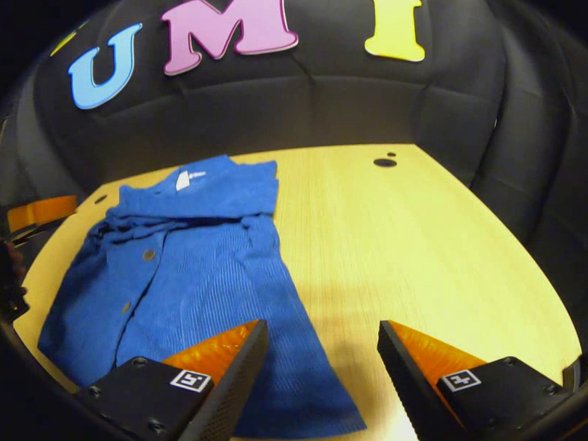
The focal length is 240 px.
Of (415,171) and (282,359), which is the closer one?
(282,359)

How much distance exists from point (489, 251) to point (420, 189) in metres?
0.193

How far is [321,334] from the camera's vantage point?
0.625 feet

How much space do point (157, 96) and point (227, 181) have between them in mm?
391

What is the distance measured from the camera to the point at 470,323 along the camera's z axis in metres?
0.161

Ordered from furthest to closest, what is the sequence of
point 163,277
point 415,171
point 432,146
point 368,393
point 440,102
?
point 432,146 > point 440,102 > point 415,171 > point 163,277 > point 368,393

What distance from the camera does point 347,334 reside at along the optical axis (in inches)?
7.35

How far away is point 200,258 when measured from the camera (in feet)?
0.955

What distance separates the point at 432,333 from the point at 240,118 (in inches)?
25.55

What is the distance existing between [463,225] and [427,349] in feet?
0.924

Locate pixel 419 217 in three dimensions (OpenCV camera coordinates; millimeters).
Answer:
(190, -6, 317)

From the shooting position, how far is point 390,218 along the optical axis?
324 millimetres

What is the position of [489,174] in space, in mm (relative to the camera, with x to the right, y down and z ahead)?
(687, -199, 599)

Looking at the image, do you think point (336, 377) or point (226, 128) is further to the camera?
point (226, 128)

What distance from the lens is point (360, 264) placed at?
258 millimetres

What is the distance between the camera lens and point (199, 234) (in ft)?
1.108

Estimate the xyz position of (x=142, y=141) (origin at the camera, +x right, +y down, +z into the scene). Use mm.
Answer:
(-487, -285, 589)

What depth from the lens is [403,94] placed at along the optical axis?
1.638 ft

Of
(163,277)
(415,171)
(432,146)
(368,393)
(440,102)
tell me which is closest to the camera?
(368,393)

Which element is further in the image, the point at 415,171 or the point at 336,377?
the point at 415,171

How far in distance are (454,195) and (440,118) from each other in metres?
0.381

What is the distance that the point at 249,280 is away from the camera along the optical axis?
0.811ft

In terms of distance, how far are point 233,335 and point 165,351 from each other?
0.130m
